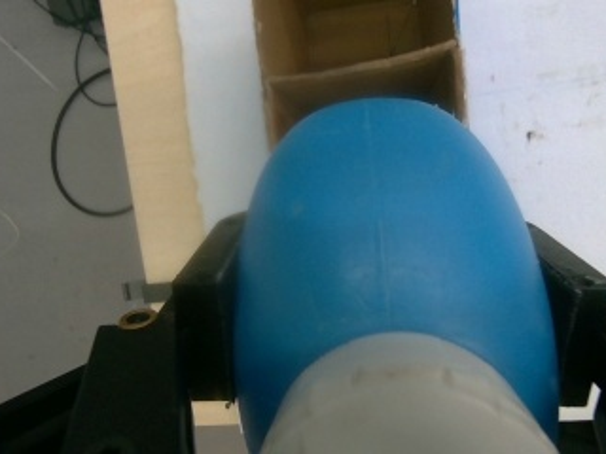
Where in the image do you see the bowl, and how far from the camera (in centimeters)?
No bowl visible.
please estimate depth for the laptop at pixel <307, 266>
Not in this picture.
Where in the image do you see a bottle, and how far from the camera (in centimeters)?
<385, 218>, 6.9 centimeters
